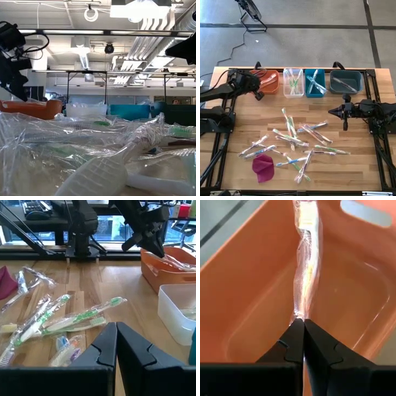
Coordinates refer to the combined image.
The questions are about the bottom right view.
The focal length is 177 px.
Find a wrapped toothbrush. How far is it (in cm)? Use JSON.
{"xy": [308, 254], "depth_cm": 13.5}
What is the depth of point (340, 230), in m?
0.18
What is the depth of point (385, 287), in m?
0.17
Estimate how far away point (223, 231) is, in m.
1.58
